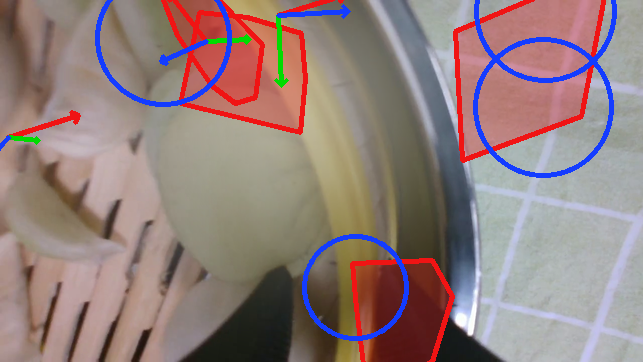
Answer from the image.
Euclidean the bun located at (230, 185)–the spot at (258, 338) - 4.9cm
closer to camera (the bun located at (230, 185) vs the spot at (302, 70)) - The spot at (302, 70)
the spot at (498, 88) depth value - 15.1cm
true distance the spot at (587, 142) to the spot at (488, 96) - 3.7cm
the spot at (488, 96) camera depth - 15.3cm
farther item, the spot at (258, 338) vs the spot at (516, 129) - The spot at (516, 129)
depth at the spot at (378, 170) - 13.2cm
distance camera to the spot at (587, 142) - 15.4cm
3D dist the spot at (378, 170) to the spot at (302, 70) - 4.5cm
